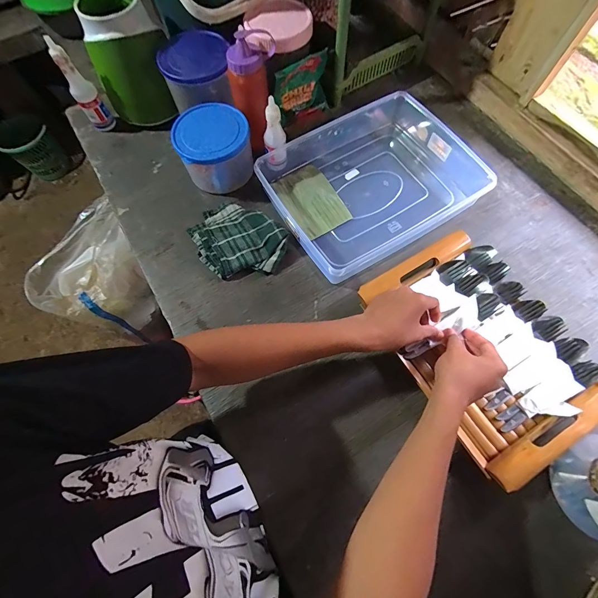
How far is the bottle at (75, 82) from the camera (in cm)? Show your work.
Edges: (44, 34), (110, 130)
Actual size ≈ 23.4 cm
Size in the image = √((110 - 44)² + (130 - 34)²) = 116 px
Focal length ≈ 310 px
Distance from the camera = focal length × actual size / size in the image = 310 × 23.4 / 116 = 62.5 cm
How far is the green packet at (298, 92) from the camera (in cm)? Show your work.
Edges: (326, 48), (283, 127)
Actual size ≈ 18.7 cm
Size in the image = √((326 - 283)² + (127 - 48)²) = 90 px
Distance from the camera = focal length × actual size / size in the image = 310 × 18.7 / 90 = 64.4 cm
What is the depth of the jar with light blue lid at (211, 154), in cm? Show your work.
Edges: (215, 102), (215, 194)
Actual size ≈ 17.8 cm
Size in the image = 194 - 102 = 92 px
Distance from the camera = focal length × actual size / size in the image = 310 × 17.8 / 92 = 60.0 cm
